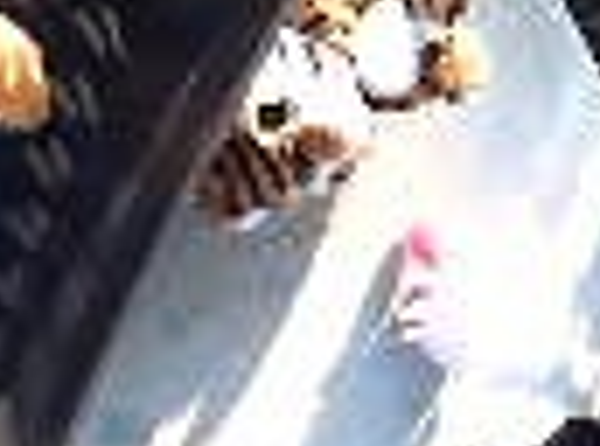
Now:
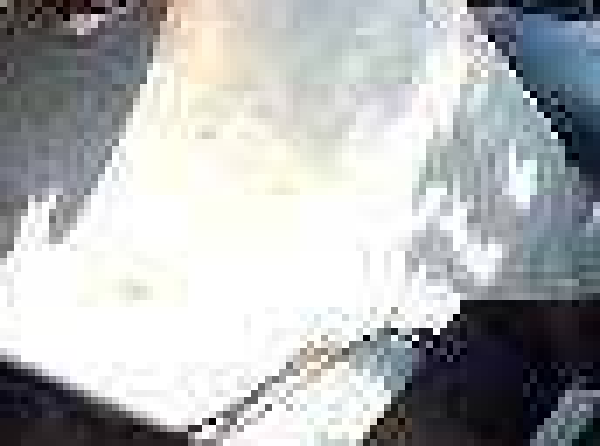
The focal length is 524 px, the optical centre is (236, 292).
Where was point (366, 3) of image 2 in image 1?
[542, 128]
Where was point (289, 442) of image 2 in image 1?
out of view
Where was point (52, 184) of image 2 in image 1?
[188, 404]
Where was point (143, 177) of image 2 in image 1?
[294, 377]
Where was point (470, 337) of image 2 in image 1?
[566, 444]
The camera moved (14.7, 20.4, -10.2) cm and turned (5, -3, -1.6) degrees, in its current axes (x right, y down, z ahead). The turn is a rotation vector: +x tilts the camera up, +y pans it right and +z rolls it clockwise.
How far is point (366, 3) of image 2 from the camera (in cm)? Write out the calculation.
In image 1: (542, 128)
Lens distortion: too large to triangulate
Depth by eye: about 49.0 cm
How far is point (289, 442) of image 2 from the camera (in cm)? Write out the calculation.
In image 1: out of view, so can't triangulate
Depth by eye: about 65.4 cm
